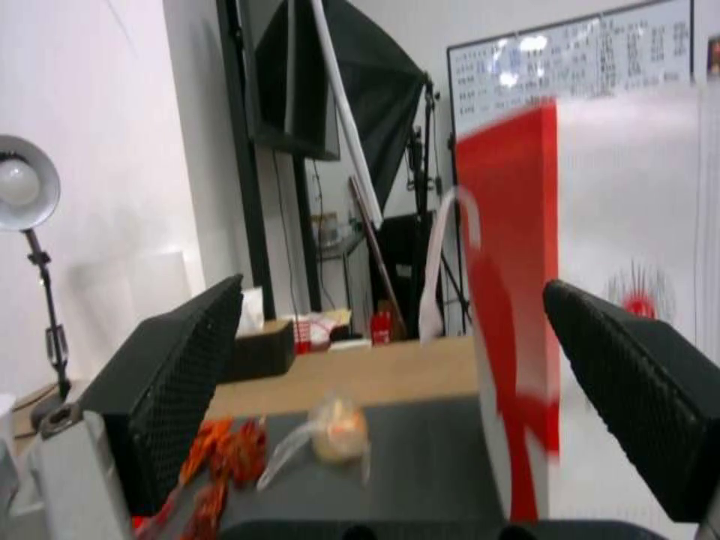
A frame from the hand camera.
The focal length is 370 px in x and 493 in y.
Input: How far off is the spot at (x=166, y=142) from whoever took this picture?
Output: 34.1 inches
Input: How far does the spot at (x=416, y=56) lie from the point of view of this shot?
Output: 100.8 inches
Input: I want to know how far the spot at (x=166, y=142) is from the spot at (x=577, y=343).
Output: 37.7 inches
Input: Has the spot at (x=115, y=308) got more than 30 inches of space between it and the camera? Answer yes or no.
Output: Yes
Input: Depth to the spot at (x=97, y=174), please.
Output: 35.6 inches
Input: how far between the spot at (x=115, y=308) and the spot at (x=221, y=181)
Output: 14.5 inches
